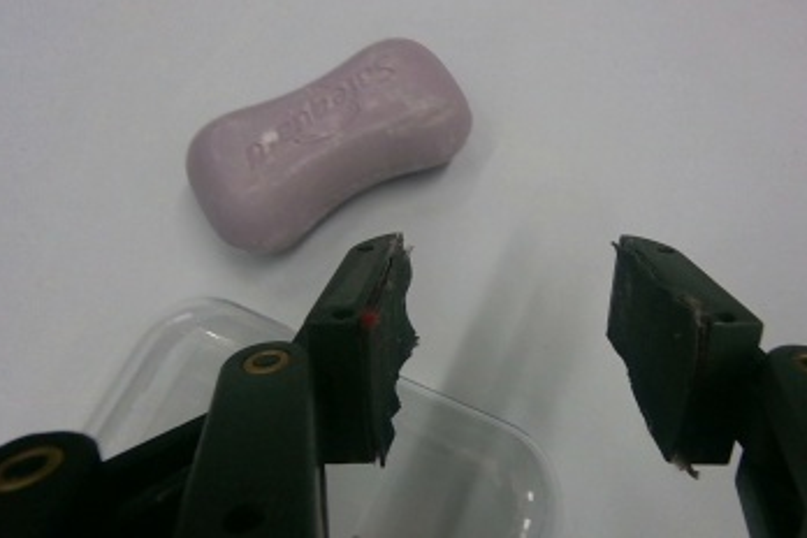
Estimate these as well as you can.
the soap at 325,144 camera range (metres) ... 0.156
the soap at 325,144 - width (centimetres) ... 3.8
